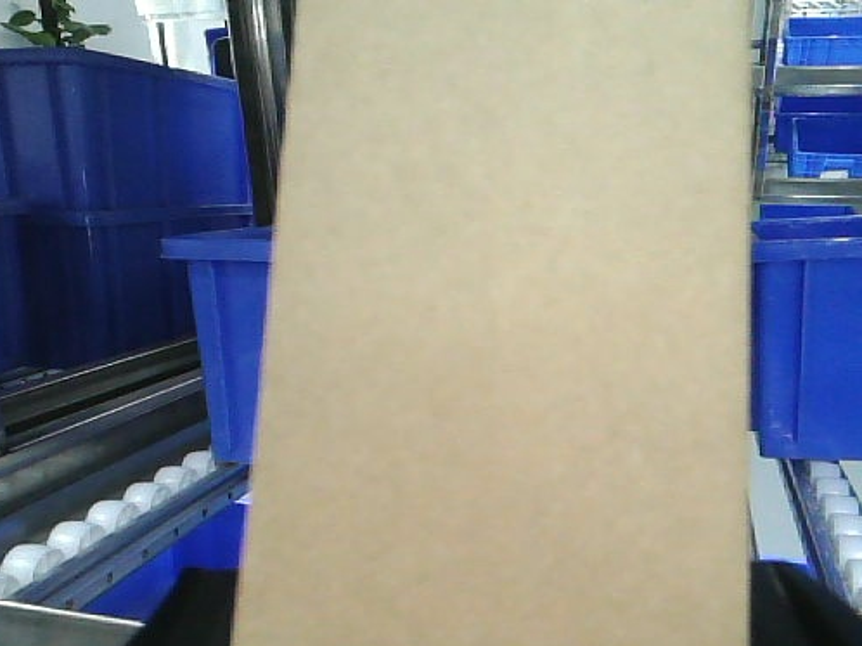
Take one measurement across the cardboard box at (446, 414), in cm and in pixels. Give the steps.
Actual span ≈ 4.7 cm
Edges: (260, 414), (746, 416)
Span in the image = √((746 − 260)² + (416 − 414)²) = 486 px
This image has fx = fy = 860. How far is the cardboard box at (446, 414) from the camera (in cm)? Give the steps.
Depth = focal length × actual span ÷ span in the image = 860 × 4.7 ÷ 486 = 8.3 cm
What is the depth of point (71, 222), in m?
0.874
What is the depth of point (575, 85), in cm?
8.5
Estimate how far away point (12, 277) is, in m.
0.877
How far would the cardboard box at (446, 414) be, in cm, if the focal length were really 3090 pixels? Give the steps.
Depth = focal length × actual span ÷ span in the image = 3090 × 4.7 ÷ 486 = 29.9 cm
